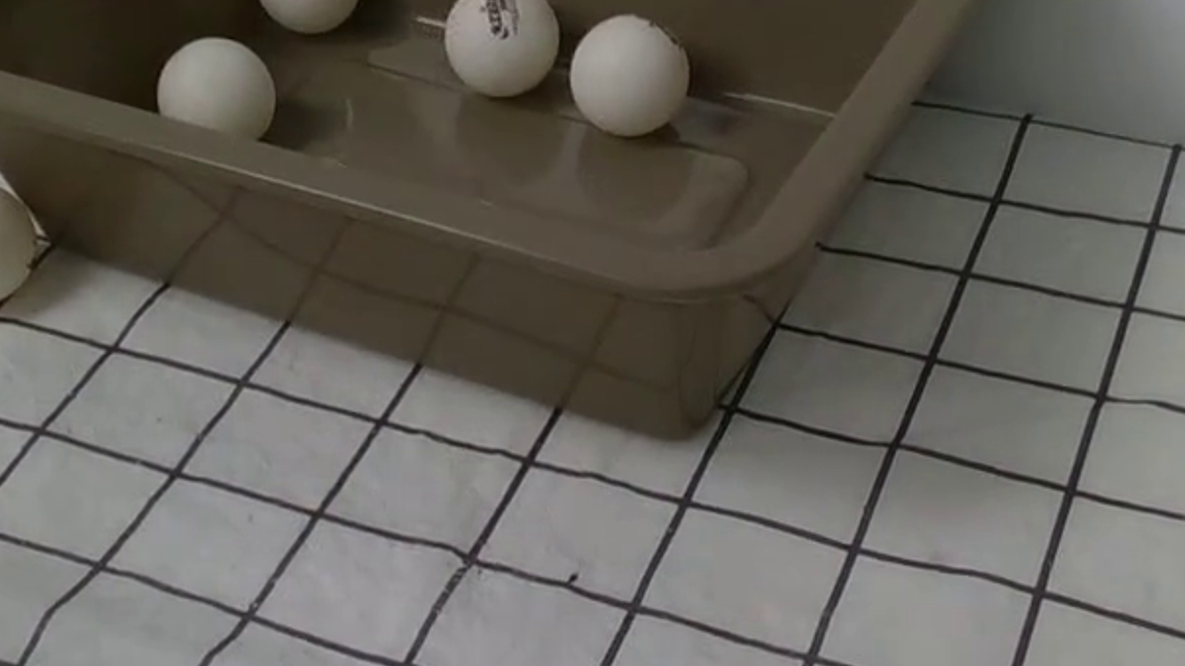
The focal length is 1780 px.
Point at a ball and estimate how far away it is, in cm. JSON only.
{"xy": [498, 34], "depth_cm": 62.2}
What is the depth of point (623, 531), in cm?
50.2
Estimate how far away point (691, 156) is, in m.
0.617
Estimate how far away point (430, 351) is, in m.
0.545
